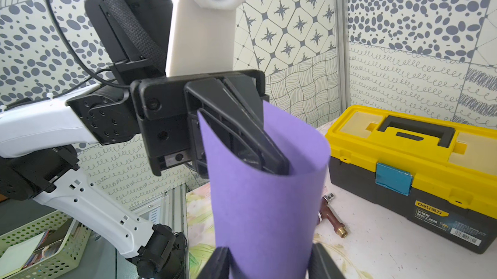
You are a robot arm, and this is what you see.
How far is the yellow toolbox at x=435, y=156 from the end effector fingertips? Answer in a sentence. The gap from the gripper tips to the yellow toolbox is around 17.0 inches.
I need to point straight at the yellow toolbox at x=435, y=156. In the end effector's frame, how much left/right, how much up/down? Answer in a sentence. In the tool frame, pointing the fingers straight at the yellow toolbox at x=435, y=156 calls for a shift of 12.5 inches to the right and 4.4 inches down.
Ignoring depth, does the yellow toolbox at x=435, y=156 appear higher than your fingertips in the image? Yes.
